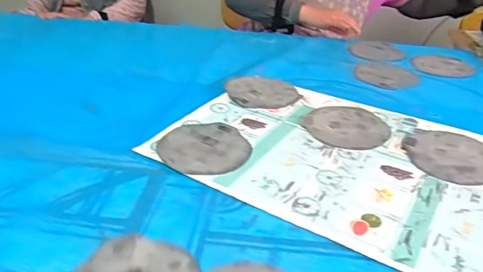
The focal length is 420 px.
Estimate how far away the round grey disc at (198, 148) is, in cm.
68.8
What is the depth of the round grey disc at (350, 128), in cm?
77.2
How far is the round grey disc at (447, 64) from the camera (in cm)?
106.0
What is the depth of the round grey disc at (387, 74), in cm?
99.9
